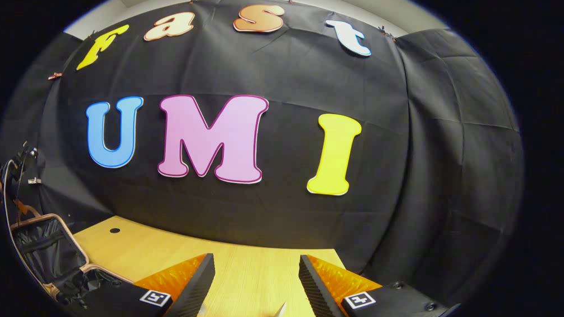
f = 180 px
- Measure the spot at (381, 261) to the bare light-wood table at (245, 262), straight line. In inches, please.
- 26 inches.
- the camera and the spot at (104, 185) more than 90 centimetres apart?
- No.
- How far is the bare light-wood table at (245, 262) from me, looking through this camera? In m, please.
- 0.52 metres.
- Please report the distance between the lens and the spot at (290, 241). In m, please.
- 0.63 metres.
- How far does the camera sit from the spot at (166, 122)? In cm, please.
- 49 centimetres.
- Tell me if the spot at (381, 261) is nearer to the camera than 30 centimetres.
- No.
